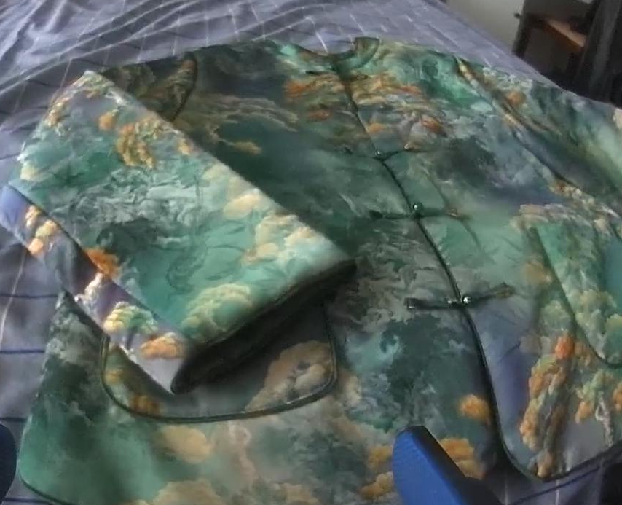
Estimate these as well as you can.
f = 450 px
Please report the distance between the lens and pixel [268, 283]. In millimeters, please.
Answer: Around 264 mm.
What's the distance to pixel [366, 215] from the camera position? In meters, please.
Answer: Around 0.352 m.
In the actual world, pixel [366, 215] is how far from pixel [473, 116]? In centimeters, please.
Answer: Around 26.4 cm.
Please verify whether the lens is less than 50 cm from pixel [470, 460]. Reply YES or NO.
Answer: YES.
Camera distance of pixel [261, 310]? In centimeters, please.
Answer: Around 25.0 cm.
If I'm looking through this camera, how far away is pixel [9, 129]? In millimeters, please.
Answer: Around 426 mm.
